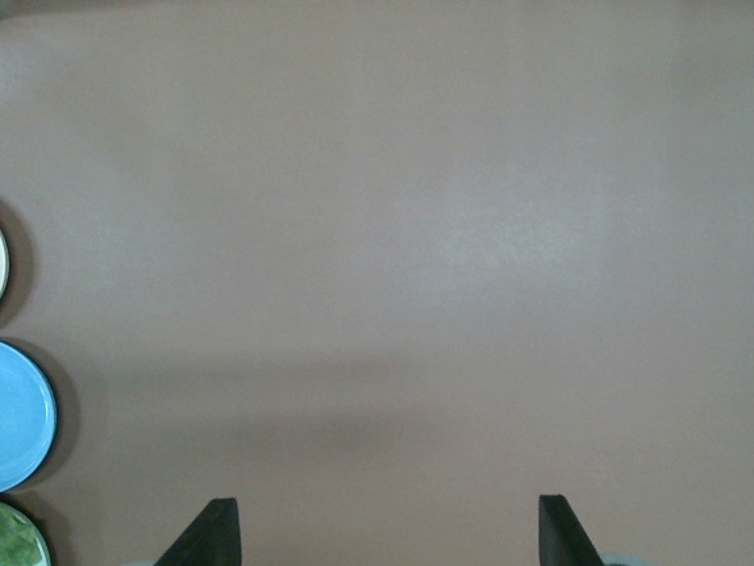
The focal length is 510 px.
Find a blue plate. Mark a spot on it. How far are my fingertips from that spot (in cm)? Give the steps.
Where the fingertips would meet: pixel (390, 503), depth ≈ 16.4 cm
Blue plate: pixel (28, 402), depth ≈ 64.5 cm
Ahead = object depth - fingertip depth = 64.5 - 16.4 = 48.1 cm
Right of the fingertips ≈ -49.5 cm
Down from the fingertips ≈ 4.8 cm
Total distance = √(ahead² + right² + down²) = √(48.1² + (-49.5)² + 4.8²) = 69.2 cm
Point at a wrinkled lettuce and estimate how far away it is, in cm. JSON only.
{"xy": [28, 553], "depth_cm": 65.0}
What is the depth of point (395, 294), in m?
0.639
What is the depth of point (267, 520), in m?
0.660
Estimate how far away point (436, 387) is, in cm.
64.6
